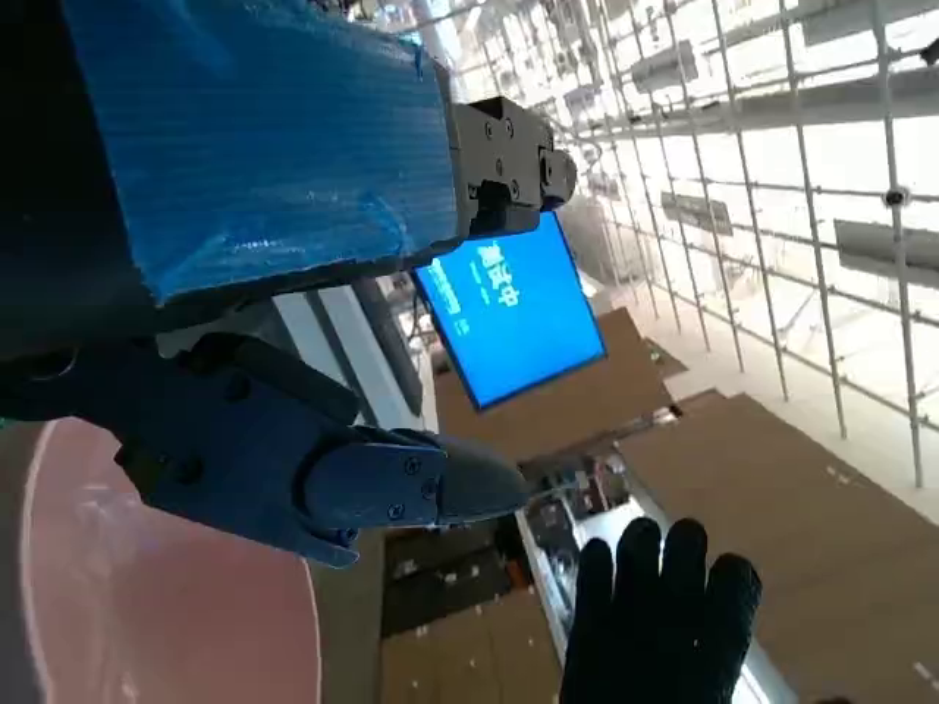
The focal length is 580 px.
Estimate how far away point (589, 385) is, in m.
3.383
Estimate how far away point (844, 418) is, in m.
3.335
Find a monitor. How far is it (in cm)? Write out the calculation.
Position in the image: (514, 316)
Opposite edges: (444, 338), (579, 281)
Span in the image = √((579 − 444)² + (338 − 281)²) = 147 px
Actual span ≈ 33.1 cm
Distance = focal length × actual span / span in the image = 580 × 33.1 / 147 = 130.6 cm
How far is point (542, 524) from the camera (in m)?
3.363
